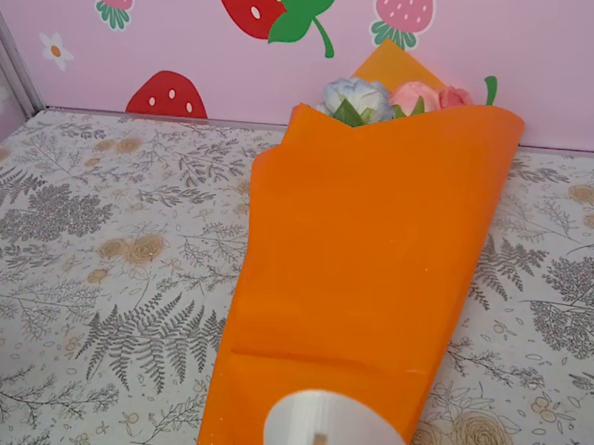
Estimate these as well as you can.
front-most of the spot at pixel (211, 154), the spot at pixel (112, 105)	The spot at pixel (211, 154)
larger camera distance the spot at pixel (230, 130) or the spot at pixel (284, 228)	The spot at pixel (230, 130)
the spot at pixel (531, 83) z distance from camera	0.575 m
